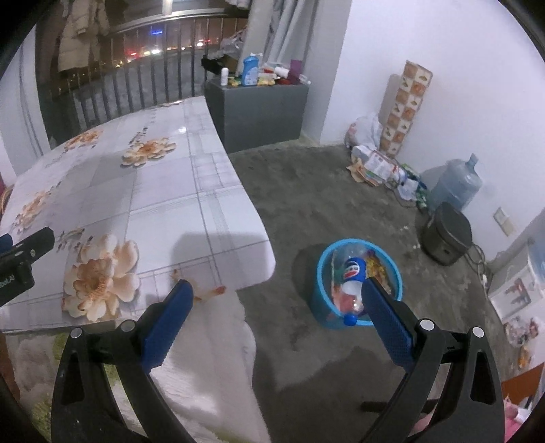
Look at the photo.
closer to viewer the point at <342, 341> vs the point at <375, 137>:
the point at <342, 341>
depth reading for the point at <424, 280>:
74.3 cm
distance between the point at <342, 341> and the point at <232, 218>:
57.2 cm
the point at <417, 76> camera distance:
81.4 cm
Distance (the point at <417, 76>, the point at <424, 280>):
117.8 cm
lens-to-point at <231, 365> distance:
19.0 cm
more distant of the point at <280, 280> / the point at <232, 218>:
the point at <280, 280>
